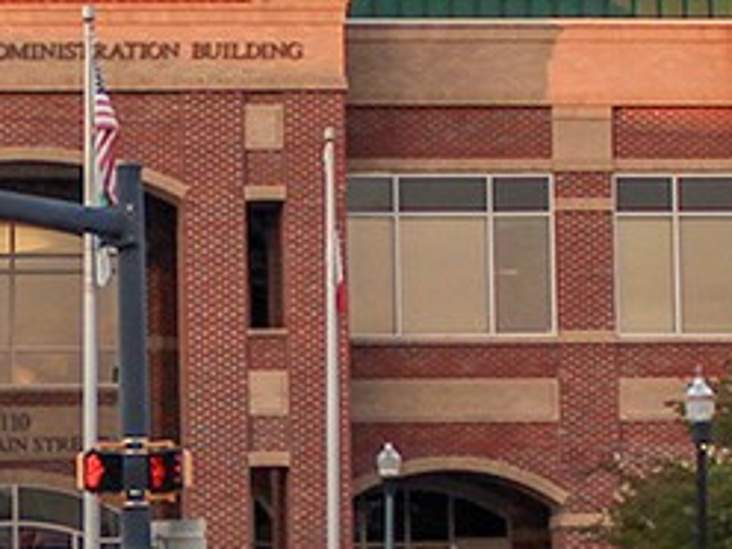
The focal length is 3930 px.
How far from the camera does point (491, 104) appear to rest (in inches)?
2081

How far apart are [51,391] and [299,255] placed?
13.3 ft

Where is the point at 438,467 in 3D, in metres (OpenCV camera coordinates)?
(0.94, 2.57, 52.55)

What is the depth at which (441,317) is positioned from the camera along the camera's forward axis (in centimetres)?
5272

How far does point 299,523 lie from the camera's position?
165ft

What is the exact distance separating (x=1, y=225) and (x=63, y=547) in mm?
4450

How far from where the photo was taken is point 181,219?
5019cm

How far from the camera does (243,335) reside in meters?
50.2

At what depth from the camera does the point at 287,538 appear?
50.5 m

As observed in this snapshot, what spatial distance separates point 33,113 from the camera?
50005 mm

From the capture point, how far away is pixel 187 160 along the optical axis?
5018 centimetres

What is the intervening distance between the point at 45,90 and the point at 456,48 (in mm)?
6040

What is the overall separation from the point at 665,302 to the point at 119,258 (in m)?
20.8

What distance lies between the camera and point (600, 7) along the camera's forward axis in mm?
57076

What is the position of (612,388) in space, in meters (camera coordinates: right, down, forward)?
(3.25, 1.52, 52.95)

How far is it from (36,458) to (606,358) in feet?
25.4

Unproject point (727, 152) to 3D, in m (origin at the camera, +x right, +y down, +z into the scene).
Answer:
(4.80, -1.64, 53.53)

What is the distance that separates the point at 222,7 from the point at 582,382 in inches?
285
